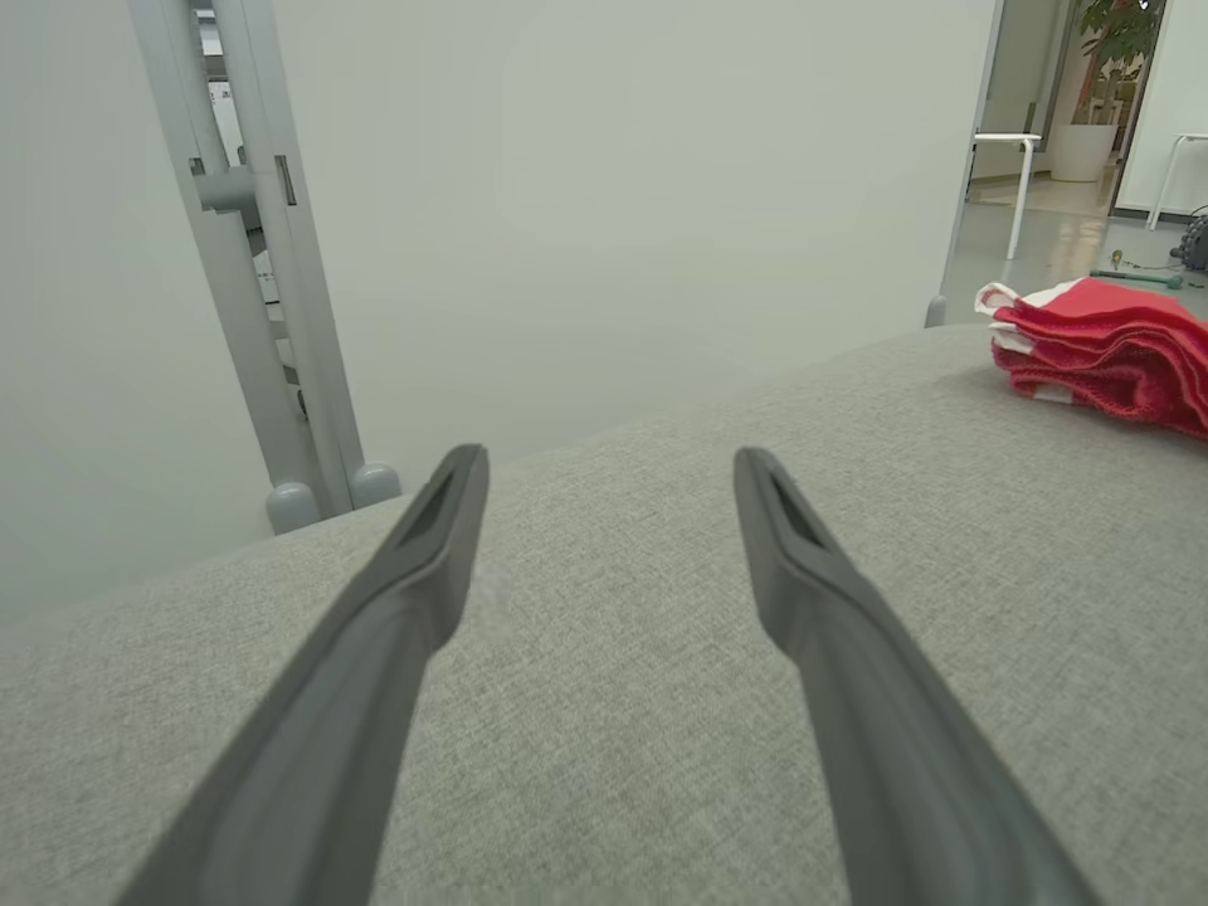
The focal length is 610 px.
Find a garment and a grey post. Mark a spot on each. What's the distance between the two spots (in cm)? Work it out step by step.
Garment: pixel (1169, 373), depth ≈ 27.1 cm
Grey post: pixel (251, 263), depth ≈ 45.8 cm
Offset across the image ≈ 53.0 cm
Depth offset = 45.8 - 27.1 = 18.7 cm
Distance = sqrt(offset across the image^2 + depth offset^2) = sqrt(53.0^2 + 18.7^2) = 56.2 cm
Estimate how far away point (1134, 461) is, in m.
0.266
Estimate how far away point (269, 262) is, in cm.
46.1
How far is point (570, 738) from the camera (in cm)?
15.1
